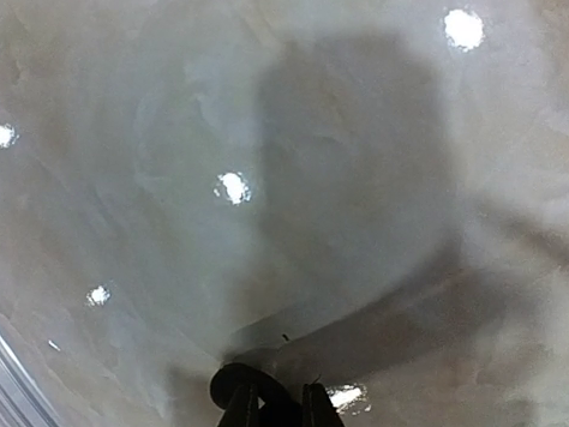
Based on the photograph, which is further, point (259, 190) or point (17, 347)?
point (17, 347)

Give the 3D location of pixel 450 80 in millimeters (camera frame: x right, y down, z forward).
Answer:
(32, -25, 72)

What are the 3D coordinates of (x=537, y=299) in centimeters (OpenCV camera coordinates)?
(5.7, 2.0, 7.9)

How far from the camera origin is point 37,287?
0.127 m

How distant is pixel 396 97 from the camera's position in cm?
7.6

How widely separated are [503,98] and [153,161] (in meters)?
0.080

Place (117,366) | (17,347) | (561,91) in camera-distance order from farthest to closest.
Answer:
(17,347), (117,366), (561,91)

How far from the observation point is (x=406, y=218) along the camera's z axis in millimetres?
83

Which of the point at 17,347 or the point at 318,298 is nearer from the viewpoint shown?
the point at 318,298

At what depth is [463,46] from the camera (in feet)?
0.226

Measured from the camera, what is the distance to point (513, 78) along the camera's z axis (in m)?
0.068

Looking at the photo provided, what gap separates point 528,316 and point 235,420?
0.068 meters

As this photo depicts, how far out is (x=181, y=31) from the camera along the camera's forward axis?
8.4 centimetres

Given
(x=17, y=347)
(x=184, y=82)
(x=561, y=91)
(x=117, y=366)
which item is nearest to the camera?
(x=561, y=91)

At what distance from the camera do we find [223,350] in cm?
10.8

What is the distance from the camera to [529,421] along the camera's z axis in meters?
0.088

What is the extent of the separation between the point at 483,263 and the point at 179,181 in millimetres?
72

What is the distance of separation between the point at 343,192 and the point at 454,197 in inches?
0.91

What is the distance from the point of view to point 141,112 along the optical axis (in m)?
0.093

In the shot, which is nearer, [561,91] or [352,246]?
[561,91]

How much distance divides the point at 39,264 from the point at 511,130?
14.3 centimetres

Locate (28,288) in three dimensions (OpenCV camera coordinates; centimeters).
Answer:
(-9.4, 2.9, 12.9)

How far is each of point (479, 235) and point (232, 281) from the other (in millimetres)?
59
